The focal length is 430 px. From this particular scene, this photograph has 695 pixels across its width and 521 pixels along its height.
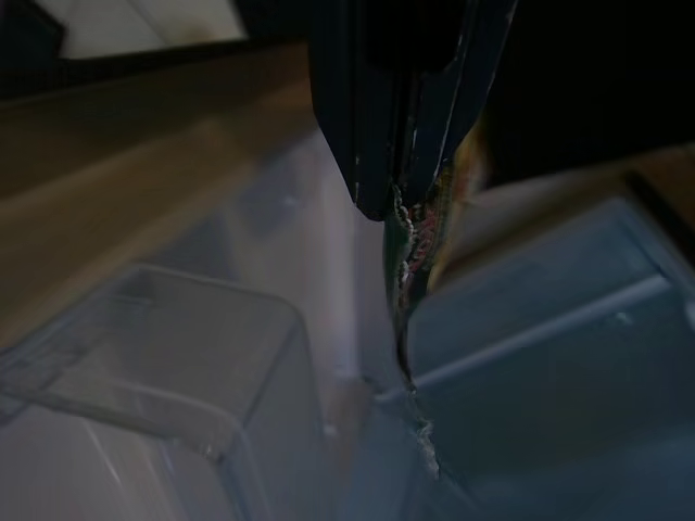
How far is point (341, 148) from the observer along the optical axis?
78mm

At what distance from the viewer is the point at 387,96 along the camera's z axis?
0.068 metres

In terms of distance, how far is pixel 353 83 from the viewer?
0.220 feet

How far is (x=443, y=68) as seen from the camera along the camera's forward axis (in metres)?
0.064

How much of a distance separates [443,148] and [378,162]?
0.039 ft

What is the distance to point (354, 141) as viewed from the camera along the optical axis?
7.6 centimetres

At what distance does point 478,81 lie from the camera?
0.066 meters

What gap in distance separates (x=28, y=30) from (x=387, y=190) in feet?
3.636

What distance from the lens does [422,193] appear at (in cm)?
8.6

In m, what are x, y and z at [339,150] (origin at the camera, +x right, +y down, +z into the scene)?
(-0.002, -0.021, 0.079)

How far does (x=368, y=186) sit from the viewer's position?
0.278 feet

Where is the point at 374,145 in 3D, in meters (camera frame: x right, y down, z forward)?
(0.004, -0.022, 0.076)

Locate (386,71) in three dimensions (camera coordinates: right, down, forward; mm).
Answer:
(5, -30, 65)

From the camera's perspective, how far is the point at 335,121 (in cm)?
7.4
